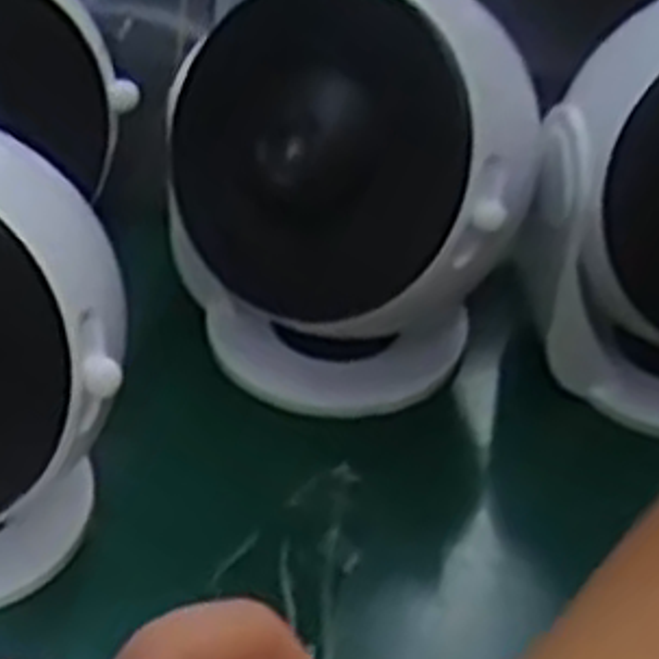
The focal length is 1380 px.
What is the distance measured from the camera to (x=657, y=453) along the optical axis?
43.2cm

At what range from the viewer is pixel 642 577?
299mm

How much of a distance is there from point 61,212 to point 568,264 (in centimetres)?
15.2

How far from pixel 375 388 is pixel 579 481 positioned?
0.069m

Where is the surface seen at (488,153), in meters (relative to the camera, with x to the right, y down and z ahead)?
(0.043, -0.048, 0.387)

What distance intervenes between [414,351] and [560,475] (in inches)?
2.42

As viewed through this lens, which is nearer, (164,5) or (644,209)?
(644,209)

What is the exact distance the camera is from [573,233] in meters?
0.402

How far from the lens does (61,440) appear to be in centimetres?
33.7

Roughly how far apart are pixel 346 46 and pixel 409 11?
0.064 ft

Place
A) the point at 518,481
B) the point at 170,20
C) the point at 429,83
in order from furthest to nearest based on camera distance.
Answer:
the point at 170,20, the point at 518,481, the point at 429,83

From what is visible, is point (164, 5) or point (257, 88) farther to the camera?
point (164, 5)

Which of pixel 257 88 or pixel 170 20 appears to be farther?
pixel 170 20

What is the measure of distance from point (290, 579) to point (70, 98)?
169 millimetres

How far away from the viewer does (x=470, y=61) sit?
390 mm

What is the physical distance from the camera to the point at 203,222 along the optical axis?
1.389ft

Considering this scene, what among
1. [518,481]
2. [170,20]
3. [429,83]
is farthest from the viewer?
[170,20]

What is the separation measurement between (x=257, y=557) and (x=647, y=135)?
15.7cm

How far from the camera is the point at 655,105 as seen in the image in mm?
386

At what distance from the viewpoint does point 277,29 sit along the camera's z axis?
15.75 inches

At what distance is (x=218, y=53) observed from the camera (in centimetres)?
40.9

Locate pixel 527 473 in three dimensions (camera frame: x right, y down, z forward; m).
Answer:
(0.061, 0.044, 0.428)

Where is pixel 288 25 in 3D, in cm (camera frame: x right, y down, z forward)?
(-1.2, -8.6, 40.0)
